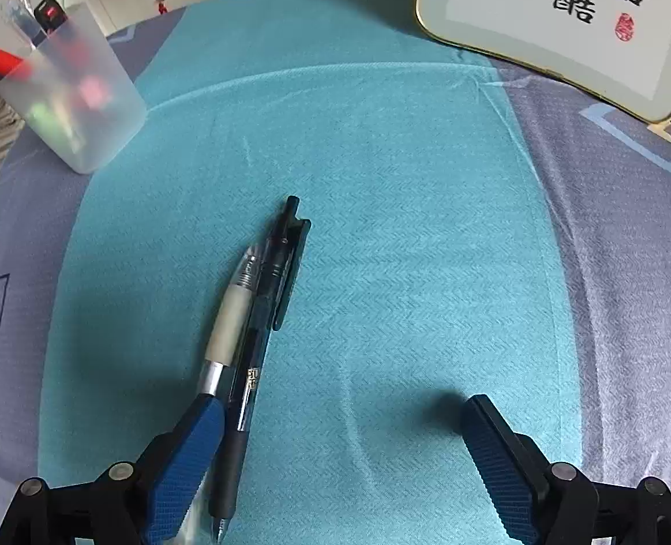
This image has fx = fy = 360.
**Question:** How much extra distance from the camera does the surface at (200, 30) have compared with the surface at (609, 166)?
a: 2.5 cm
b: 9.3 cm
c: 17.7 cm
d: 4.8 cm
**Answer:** b

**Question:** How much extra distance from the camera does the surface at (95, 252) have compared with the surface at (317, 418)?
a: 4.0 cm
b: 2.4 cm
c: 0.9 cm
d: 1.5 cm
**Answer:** a

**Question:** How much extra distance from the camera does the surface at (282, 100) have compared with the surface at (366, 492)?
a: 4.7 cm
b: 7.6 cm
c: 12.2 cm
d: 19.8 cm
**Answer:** b

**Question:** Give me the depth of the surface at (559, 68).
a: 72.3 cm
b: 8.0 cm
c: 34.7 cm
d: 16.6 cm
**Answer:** d

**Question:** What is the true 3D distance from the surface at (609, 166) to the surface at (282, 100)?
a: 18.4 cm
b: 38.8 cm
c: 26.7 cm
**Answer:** a

